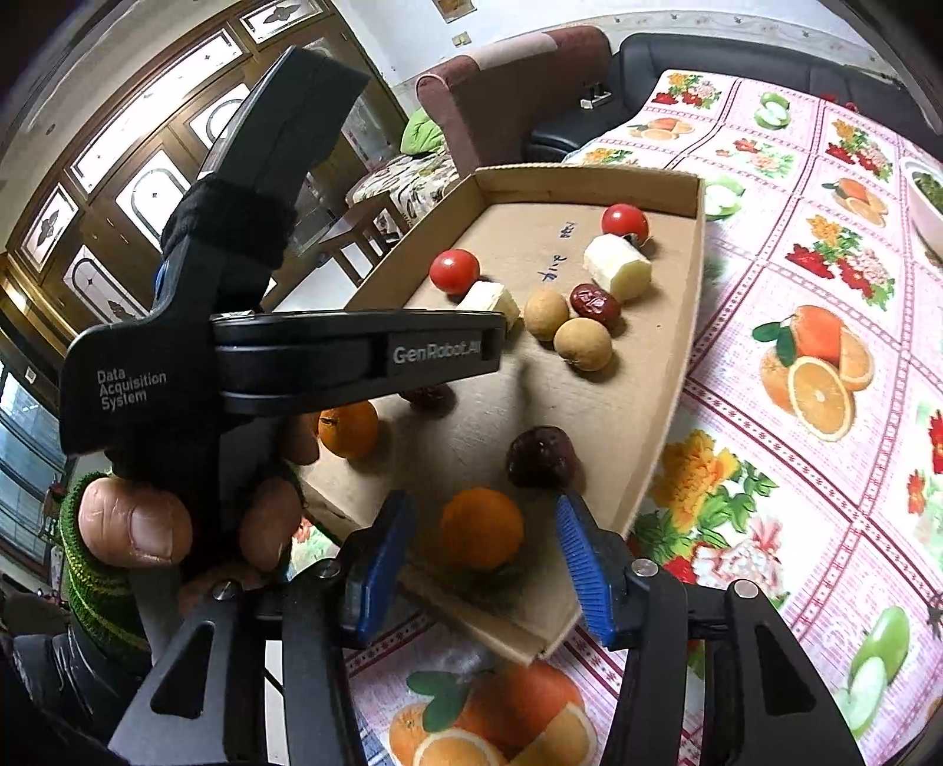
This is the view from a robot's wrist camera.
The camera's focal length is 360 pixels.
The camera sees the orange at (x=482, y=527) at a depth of 12.7 centimetres.
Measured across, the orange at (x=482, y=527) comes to 3.4 centimetres.
